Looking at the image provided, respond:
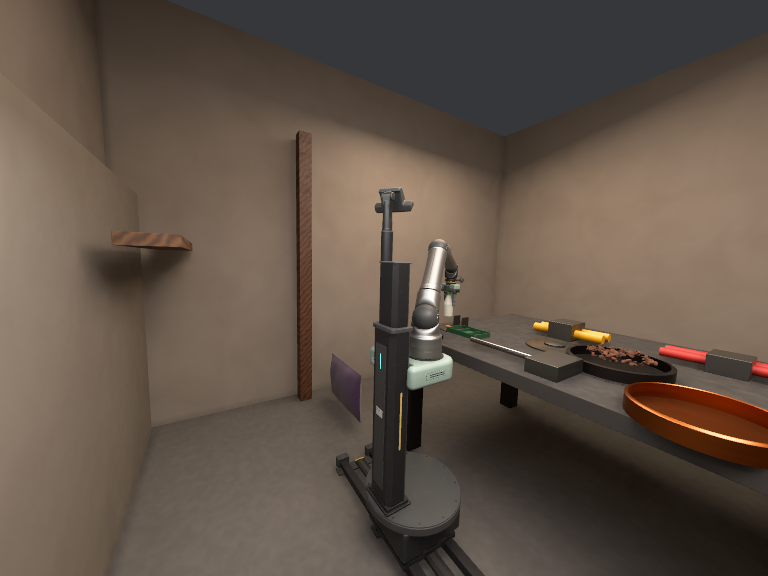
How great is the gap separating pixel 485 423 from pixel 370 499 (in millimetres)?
1299

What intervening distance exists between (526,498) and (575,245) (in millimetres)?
2541

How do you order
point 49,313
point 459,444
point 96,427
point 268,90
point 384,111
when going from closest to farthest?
1. point 49,313
2. point 96,427
3. point 459,444
4. point 268,90
5. point 384,111

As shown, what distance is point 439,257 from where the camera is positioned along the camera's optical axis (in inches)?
51.52

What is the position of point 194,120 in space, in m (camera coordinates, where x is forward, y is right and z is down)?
(1.957, -1.312, -1.160)

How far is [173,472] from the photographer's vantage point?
5.223 ft

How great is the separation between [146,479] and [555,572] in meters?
2.020

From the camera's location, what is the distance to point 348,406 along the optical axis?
208.1cm

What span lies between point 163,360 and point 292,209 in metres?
1.458

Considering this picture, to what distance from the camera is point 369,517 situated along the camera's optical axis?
1344 mm

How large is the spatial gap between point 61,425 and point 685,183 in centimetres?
389.7

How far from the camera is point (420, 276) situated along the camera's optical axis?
3.159 meters

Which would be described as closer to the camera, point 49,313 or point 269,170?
point 49,313

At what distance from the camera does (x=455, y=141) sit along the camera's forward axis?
323.7 centimetres

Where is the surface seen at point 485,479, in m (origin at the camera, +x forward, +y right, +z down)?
(1.596, 0.573, 1.082)

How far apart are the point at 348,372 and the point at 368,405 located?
0.474m

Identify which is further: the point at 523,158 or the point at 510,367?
the point at 523,158

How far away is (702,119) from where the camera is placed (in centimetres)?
222.0

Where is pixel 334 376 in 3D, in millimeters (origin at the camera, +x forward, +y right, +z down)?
(2282, -400, 715)

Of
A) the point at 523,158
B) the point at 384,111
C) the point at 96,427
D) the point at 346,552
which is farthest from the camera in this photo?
the point at 523,158

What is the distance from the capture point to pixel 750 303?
205.3 cm

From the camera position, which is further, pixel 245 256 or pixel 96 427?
pixel 245 256

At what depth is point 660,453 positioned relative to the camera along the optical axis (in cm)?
185.4
